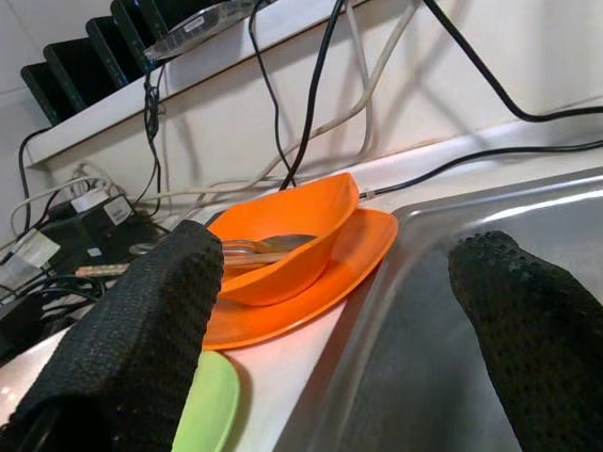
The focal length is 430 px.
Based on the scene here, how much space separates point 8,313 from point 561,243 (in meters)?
0.57

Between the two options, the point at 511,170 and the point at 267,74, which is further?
the point at 267,74

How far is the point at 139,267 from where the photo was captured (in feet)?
0.26

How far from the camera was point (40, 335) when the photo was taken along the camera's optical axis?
0.50 m

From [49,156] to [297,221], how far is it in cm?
53.1

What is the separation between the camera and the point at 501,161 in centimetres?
42.6

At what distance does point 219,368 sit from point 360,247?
6.21 inches

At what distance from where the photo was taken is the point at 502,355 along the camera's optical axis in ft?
0.27

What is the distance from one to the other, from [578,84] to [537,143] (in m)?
0.06

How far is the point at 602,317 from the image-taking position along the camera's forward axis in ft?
0.22

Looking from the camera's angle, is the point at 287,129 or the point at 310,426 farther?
the point at 287,129

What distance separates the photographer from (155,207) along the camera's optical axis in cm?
69.4

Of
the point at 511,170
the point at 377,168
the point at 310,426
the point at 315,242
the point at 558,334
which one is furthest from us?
the point at 377,168

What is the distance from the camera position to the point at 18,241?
0.63m

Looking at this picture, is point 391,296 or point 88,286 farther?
point 88,286

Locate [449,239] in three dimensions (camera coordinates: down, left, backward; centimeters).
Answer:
(1.2, -12.8, -36.8)

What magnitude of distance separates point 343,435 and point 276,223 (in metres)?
0.25

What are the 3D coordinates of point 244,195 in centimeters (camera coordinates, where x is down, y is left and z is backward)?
(-4.2, 7.9, -59.6)

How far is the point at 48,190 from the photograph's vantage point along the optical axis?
0.79 meters

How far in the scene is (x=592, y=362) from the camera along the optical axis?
62 mm

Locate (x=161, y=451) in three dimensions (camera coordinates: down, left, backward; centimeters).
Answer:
(3.5, 2.2, -6.8)

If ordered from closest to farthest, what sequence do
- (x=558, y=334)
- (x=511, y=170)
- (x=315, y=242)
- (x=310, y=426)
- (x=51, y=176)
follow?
(x=558, y=334), (x=310, y=426), (x=315, y=242), (x=511, y=170), (x=51, y=176)
